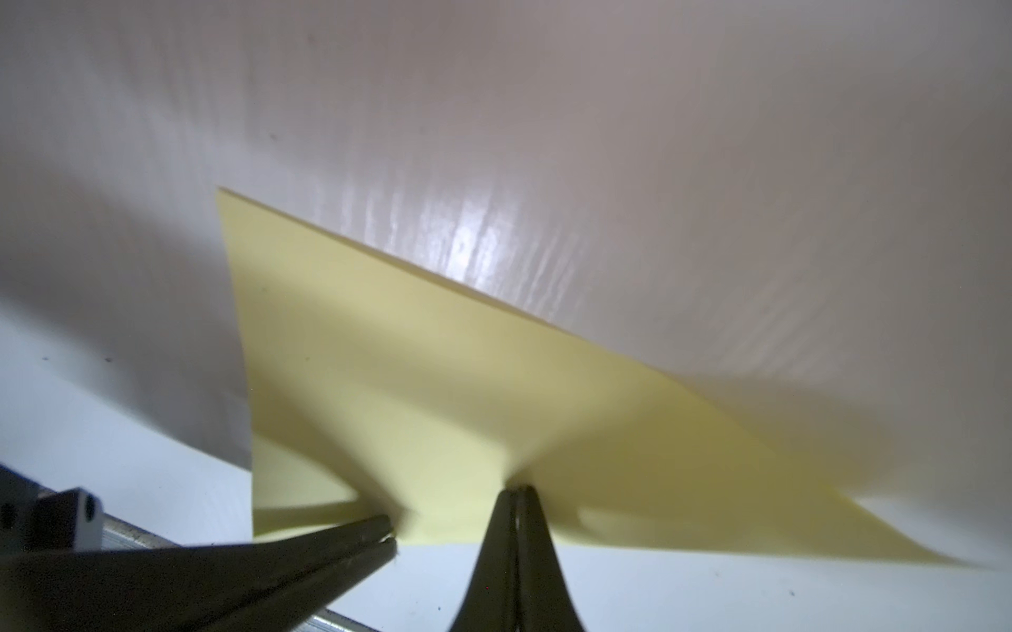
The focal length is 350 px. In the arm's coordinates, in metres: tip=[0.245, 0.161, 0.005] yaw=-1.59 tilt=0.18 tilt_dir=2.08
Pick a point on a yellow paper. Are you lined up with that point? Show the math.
Yellow paper: at (438, 393)
Going straight down, the gripper lands at: (515, 502)
Offset right in the image ~ -0.018 m
Offset up in the image ~ 0.036 m
Image right, in the arm's axes = (cos(yaw), sin(yaw)) = (cos(-1.59), sin(-1.59)) = (-0.019, -1.000)
Image up, in the arm's axes = (-sin(yaw), cos(yaw)) = (1.000, -0.019)
Move = offset right * image right + offset up * image up = -0.018 * (-0.019, -1.000) + 0.036 * (1.000, -0.019) = (0.036, 0.017) m
New position = tip + move = (0.245, 0.161) + (0.036, 0.017) = (0.281, 0.178) m
Distance to move = sqrt(0.036**2 + 0.017**2) = 0.040 m
Lined up (within 0.02 m)? 0.040 >= 0.02, so no
